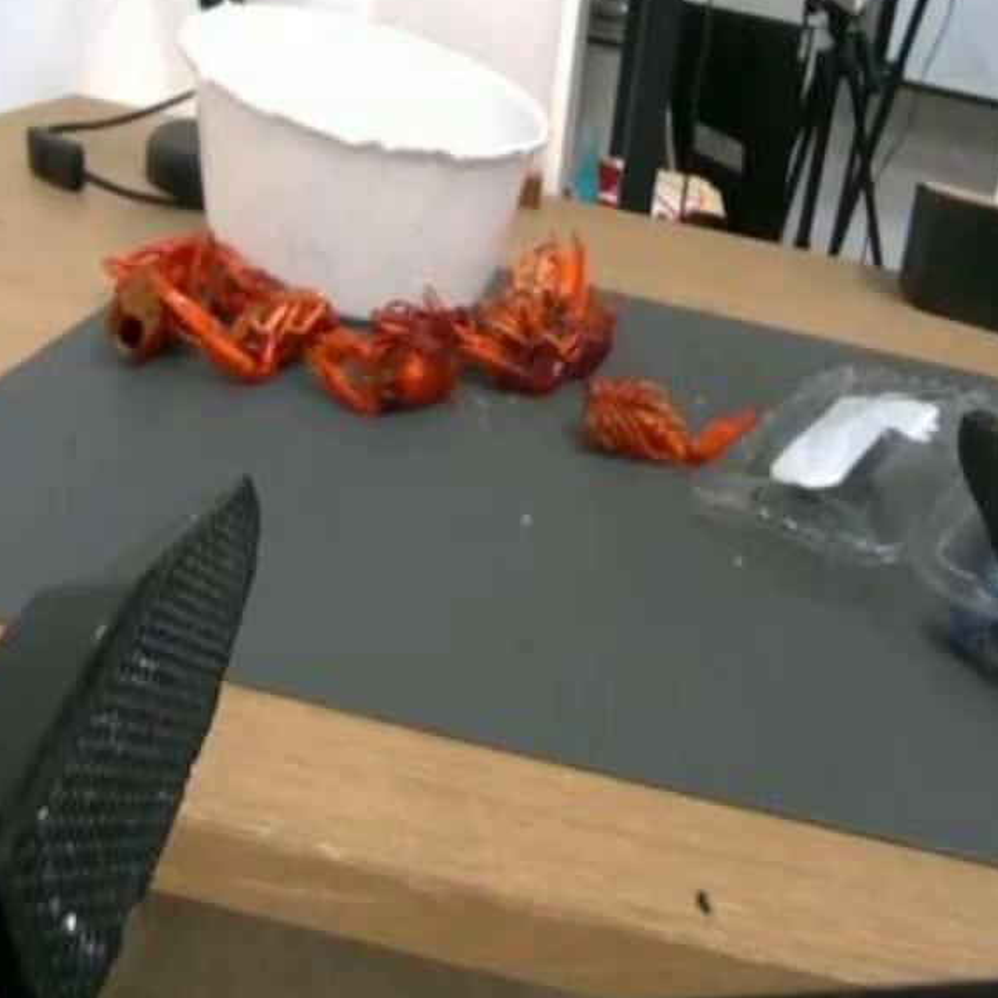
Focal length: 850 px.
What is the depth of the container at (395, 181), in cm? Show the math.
True size ≈ 17.9 cm
Edges: (197, 103), (507, 225)
Size in the image = √((507 - 197)² + (225 - 103)²) = 333 px
Distance = focal length · true size / size in the image = 850 · 17.9 / 333 = 45.7 cm
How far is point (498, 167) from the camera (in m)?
0.47
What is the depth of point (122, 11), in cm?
81.8
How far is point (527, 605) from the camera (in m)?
0.32
